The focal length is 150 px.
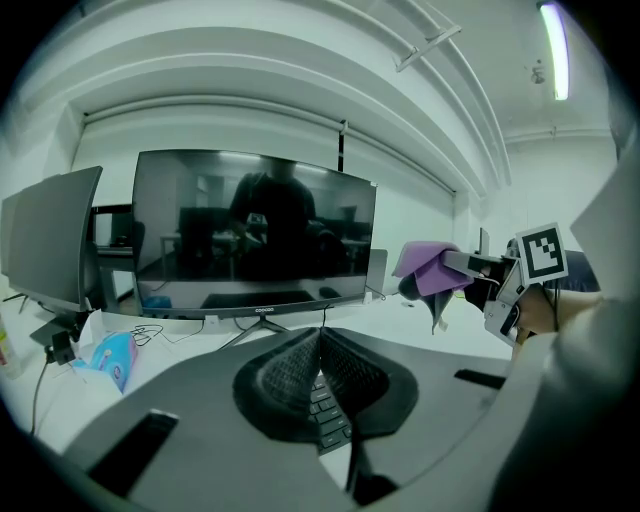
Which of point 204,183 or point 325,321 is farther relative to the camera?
point 325,321

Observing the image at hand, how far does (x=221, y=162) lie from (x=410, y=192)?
1.389m

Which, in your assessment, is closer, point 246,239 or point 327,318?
point 246,239

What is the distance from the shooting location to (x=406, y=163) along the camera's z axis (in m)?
1.102

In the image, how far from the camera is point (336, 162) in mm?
852

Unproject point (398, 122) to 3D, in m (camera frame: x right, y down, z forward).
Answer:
(0.531, -0.883, 0.755)

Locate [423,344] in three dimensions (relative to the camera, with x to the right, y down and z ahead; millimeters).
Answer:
(332, 290, 383)

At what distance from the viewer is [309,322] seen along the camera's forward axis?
0.507m

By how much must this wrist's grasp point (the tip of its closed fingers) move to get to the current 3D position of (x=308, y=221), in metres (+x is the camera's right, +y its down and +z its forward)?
(-0.035, -0.133, 0.258)

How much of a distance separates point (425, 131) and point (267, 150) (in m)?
1.248

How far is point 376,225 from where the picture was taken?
40.09 inches

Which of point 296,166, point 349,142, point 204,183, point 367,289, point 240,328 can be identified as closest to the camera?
point 204,183

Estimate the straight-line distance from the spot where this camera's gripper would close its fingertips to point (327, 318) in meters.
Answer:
0.473

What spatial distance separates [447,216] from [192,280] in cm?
228.9

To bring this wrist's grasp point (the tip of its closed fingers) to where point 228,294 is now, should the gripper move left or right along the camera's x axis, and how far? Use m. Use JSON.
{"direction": "left", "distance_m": 0.217}

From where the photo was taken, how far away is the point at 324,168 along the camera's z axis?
0.364 m

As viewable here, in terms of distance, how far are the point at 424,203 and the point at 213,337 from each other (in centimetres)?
176.8

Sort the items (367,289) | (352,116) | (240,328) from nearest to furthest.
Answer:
1. (240,328)
2. (367,289)
3. (352,116)

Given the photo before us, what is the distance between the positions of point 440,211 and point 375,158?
1.083 m

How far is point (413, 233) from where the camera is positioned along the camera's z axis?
121.1 centimetres

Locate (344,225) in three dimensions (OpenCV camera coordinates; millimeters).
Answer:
(70, -79, 413)

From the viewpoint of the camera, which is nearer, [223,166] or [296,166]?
[223,166]

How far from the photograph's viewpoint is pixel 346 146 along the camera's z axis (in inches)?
33.99

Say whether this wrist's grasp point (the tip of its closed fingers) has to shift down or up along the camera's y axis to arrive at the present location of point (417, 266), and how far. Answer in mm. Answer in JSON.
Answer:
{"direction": "up", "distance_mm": 30}

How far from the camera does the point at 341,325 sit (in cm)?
50.0

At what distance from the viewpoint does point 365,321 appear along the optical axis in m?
0.532

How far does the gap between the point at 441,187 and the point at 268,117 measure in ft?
6.159
